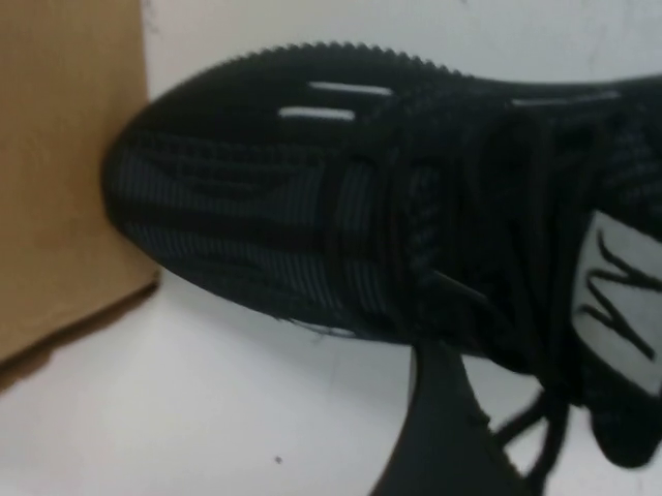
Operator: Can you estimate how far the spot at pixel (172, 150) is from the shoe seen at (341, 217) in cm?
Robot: 6.3 centimetres
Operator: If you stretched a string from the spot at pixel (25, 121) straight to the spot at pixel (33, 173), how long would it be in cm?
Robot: 1.4 centimetres
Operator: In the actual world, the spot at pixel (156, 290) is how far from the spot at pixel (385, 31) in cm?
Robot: 14.5 centimetres
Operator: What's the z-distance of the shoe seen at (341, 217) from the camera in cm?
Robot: 15.9 centimetres
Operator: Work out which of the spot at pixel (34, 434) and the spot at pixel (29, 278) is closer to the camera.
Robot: The spot at pixel (29, 278)
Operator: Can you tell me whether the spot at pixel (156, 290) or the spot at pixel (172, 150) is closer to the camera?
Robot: The spot at pixel (172, 150)
